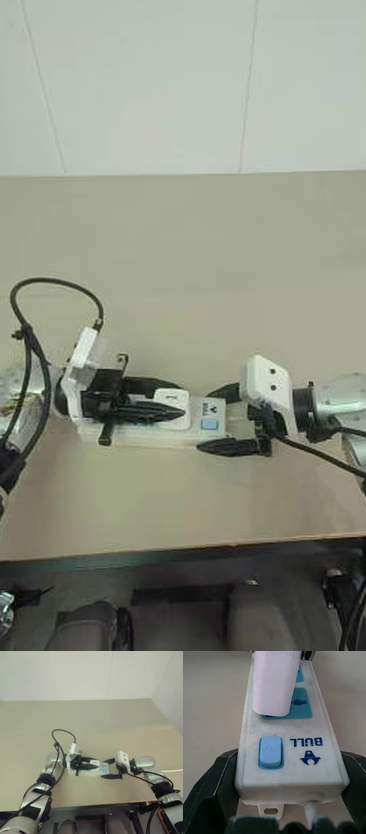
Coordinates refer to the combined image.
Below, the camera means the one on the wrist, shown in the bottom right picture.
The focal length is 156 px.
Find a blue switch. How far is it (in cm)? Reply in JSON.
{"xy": [270, 750], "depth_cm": 8.0}
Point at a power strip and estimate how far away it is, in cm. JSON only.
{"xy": [289, 748], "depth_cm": 8.4}
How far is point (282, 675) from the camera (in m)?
0.079
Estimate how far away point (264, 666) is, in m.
0.077
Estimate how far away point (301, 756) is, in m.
0.081
